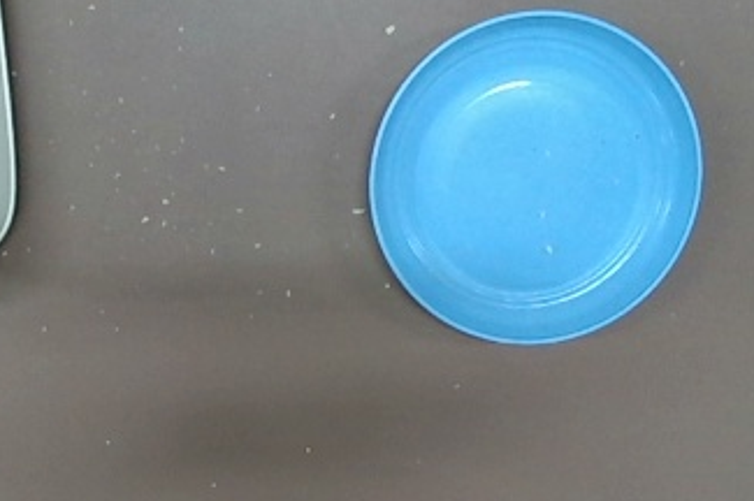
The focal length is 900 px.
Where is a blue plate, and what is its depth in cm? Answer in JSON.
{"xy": [537, 149], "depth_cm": 54.7}
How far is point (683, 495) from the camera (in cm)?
60.4
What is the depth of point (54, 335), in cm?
57.9
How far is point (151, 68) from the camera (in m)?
0.541
